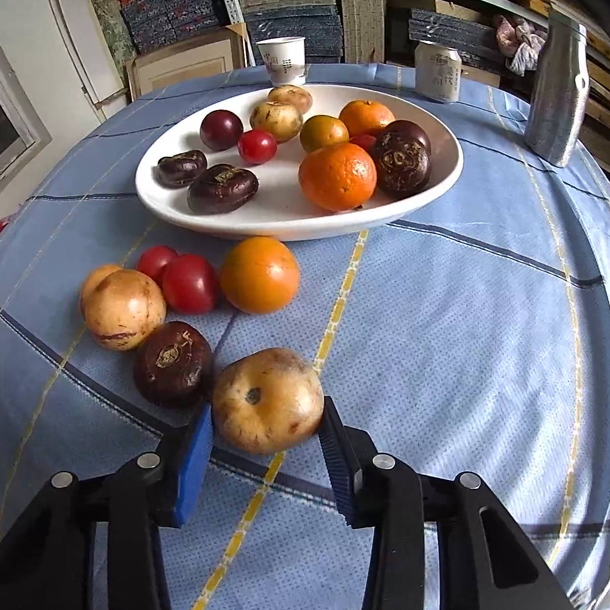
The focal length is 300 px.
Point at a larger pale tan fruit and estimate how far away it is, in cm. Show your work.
Position in the image: (267, 397)
Opposite edges: (250, 355), (284, 449)
Span in the image = √((284 − 250)² + (449 − 355)²) = 100 px
Actual span ≈ 3.8 cm
Distance = focal length × actual span / span in the image = 300 × 3.8 / 100 = 11.4 cm
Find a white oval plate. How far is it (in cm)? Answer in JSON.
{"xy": [280, 213], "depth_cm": 18.1}
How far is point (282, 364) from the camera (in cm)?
11.1
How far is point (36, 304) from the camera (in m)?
0.209
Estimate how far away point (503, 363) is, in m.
0.118
